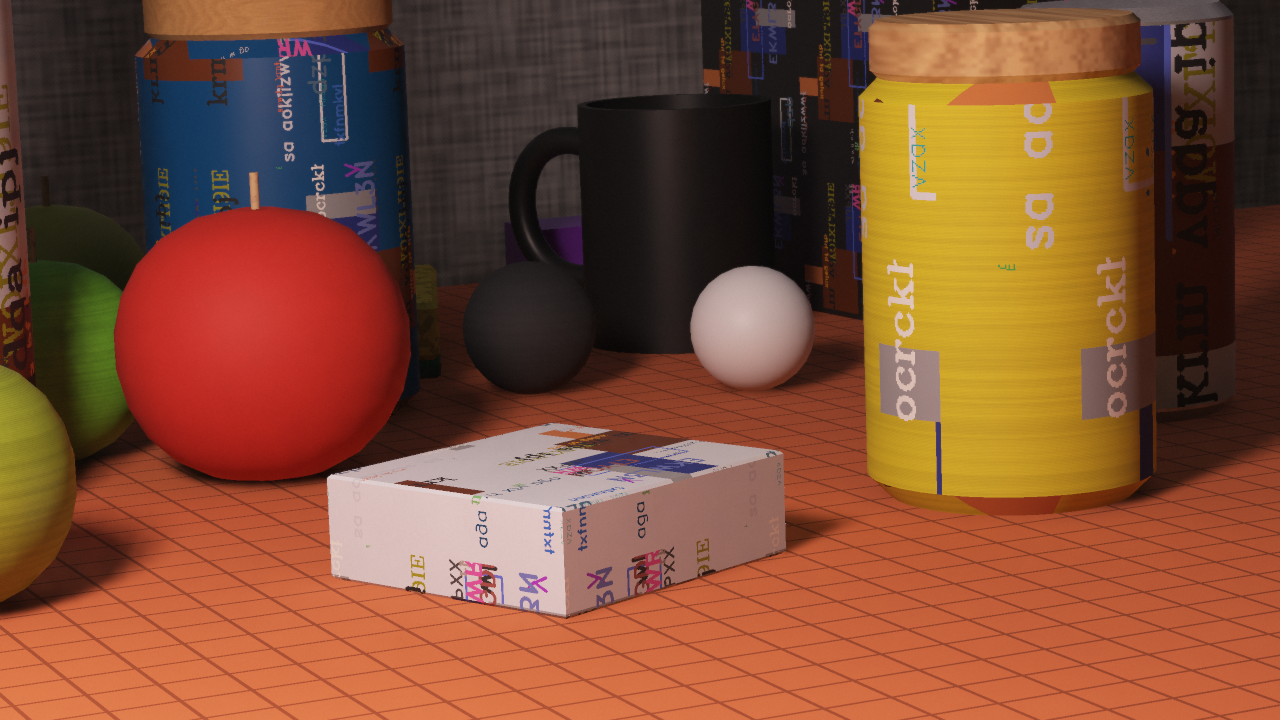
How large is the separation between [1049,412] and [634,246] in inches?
12.21

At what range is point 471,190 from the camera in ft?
5.33

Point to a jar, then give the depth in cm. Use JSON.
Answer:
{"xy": [1008, 260], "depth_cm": 80.5}

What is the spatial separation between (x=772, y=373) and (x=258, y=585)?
0.901 feet

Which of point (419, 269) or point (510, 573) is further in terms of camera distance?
point (419, 269)

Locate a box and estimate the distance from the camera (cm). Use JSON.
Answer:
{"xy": [557, 517], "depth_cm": 72.4}

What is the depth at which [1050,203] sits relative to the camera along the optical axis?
0.80 meters

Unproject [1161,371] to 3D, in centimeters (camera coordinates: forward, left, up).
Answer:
(93.5, -15.3, -0.3)

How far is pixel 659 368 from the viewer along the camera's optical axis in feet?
3.52

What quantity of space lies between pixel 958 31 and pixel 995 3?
31.5 cm

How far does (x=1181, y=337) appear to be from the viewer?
935 millimetres

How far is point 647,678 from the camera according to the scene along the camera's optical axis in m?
0.67

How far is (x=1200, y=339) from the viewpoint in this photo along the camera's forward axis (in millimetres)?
938

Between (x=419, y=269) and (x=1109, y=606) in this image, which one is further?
(x=419, y=269)

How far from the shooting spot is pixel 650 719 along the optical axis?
2.107 feet

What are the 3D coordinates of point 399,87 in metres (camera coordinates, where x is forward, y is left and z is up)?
(0.985, 0.074, 0.084)

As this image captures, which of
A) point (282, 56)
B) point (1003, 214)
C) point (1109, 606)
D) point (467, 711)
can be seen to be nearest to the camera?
point (467, 711)

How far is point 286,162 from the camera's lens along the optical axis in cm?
95.7

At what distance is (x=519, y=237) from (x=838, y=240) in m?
0.12
